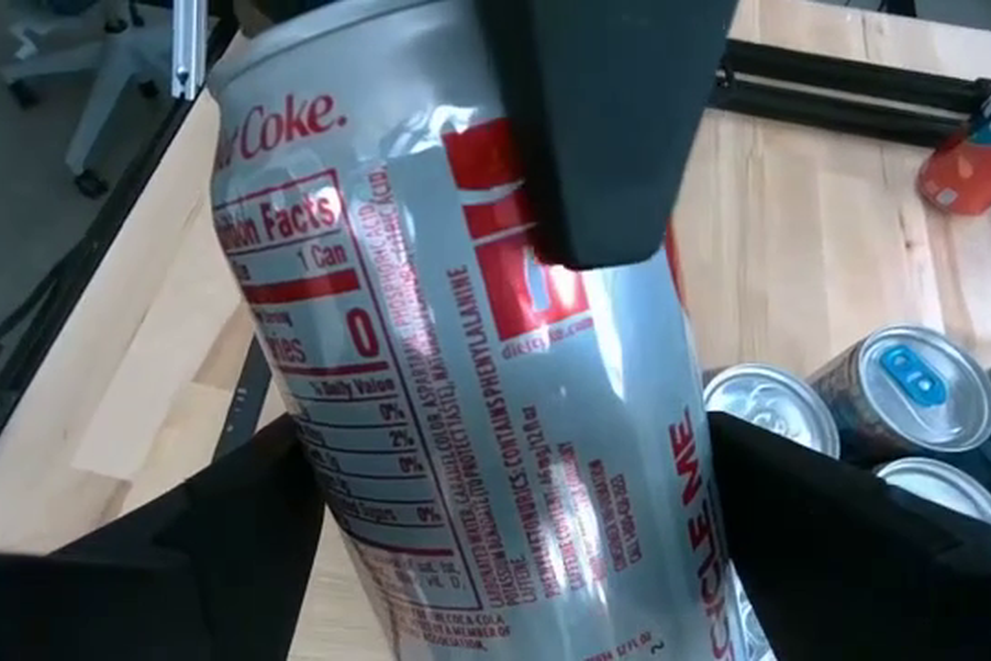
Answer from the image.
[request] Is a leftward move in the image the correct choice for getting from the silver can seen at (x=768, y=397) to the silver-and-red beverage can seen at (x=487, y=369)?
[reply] yes
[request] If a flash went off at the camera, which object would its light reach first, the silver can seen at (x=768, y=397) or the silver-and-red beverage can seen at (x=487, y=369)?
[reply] the silver-and-red beverage can
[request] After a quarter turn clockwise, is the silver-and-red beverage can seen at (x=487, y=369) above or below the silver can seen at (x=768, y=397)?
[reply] above
